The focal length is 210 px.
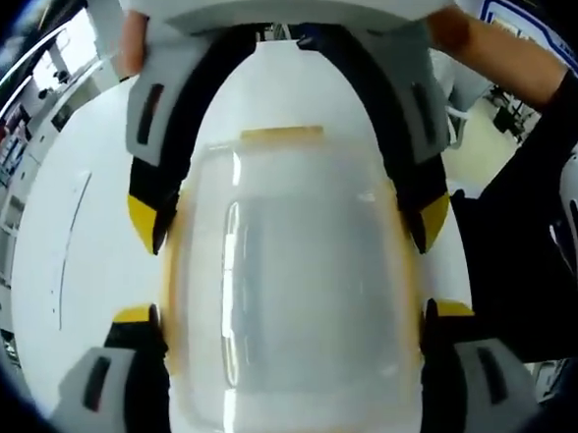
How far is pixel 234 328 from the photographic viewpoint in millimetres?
157

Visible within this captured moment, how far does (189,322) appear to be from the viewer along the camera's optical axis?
0.520ft

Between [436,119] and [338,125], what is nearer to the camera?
[436,119]

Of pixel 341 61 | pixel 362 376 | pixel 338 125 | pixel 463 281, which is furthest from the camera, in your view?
pixel 338 125

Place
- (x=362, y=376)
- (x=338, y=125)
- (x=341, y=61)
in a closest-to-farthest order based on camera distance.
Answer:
1. (x=341, y=61)
2. (x=362, y=376)
3. (x=338, y=125)

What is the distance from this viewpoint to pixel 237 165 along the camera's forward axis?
229 millimetres

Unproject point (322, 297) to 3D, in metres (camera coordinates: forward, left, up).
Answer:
(0.167, -0.029, -0.069)

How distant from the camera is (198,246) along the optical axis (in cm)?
19.0

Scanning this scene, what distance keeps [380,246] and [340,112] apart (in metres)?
0.196

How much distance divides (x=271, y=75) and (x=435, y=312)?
410 millimetres

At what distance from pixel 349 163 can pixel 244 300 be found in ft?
0.594

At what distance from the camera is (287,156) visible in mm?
231

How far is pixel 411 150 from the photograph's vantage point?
7.2 centimetres

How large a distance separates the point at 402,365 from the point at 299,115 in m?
0.319

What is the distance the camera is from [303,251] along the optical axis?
0.605 feet

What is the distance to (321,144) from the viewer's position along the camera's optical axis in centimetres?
23.7

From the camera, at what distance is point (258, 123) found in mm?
259

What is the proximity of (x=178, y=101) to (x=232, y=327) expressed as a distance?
0.169 metres

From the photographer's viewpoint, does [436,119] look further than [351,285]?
No

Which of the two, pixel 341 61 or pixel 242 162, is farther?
pixel 242 162

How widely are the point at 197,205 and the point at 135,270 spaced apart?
10.7cm

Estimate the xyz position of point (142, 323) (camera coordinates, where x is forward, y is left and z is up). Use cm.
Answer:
(6.8, 6.8, -5.0)

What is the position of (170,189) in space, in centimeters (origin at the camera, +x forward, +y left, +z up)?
(8.8, 5.8, 1.3)
